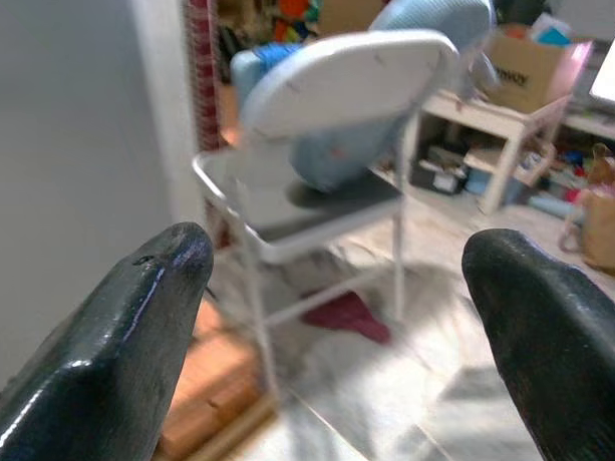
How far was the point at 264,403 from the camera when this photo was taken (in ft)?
2.850

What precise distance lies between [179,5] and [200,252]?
99.1 centimetres

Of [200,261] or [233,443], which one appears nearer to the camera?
[200,261]

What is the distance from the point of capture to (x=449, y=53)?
71.0 cm

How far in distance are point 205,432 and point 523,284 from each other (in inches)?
33.84

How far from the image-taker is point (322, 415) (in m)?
0.902

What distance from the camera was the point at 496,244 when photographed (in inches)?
3.48

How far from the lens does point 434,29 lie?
69.9 centimetres

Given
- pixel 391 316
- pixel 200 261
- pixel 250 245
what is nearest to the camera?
pixel 200 261

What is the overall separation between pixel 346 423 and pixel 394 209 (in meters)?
0.490

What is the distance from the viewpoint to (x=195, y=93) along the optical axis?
3.292 feet

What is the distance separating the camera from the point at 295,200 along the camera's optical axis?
0.866 metres

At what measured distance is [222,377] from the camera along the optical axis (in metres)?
0.779

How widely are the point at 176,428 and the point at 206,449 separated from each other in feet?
0.308

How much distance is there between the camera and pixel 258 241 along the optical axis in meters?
0.769

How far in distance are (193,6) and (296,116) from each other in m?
0.480

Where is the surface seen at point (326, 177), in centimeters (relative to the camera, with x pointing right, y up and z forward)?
(4.0, 11.3, 86.0)

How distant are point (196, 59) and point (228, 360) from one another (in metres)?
0.699

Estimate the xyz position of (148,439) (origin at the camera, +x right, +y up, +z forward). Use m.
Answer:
(-0.028, -0.037, 0.071)

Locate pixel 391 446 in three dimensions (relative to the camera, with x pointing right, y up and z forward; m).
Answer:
(0.179, -0.460, 0.854)

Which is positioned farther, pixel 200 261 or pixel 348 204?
pixel 348 204

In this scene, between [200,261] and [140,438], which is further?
[200,261]

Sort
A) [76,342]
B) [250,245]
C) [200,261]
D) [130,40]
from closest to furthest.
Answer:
[76,342], [200,261], [130,40], [250,245]
